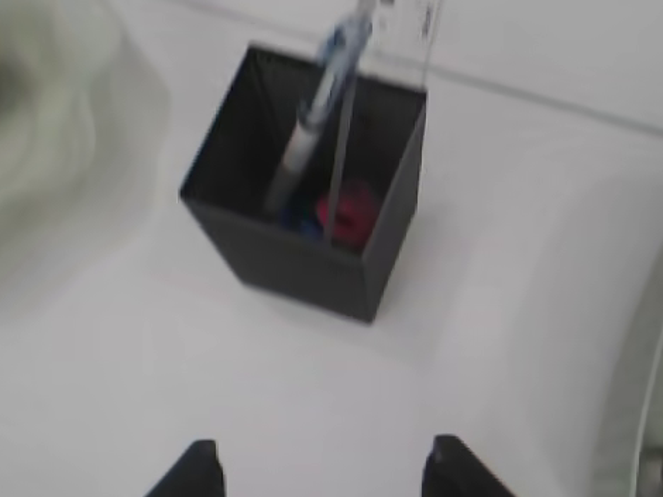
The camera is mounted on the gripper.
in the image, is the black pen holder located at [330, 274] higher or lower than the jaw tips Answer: higher
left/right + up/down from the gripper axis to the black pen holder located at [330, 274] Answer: right by 0.3 inches / down by 1.0 inches
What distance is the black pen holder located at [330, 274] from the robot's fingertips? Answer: ~6.1 inches
